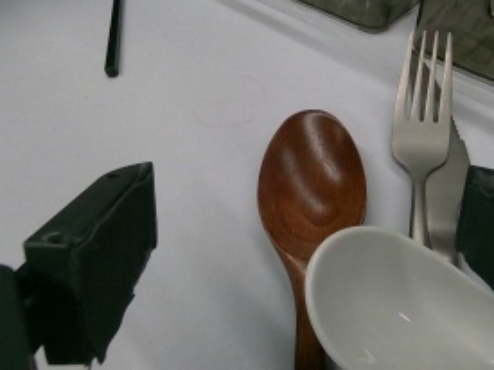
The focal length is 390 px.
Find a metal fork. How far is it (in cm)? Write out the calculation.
Pixel: (419, 123)
Opposite edges: (391, 136), (447, 141)
Size in the image = sqrt((447 - 391)^2 + (141 - 136)^2) = 56 px
Actual size: about 2.2 cm
Distance = focal length * actual size / size in the image = 390 * 2.2 / 56 = 15.3 cm
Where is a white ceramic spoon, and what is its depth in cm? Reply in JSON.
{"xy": [403, 317], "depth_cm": 10.9}
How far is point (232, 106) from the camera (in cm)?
19.7
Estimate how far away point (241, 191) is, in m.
0.163
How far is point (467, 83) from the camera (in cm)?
19.0
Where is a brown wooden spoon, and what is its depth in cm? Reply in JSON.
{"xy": [311, 185], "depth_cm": 14.5}
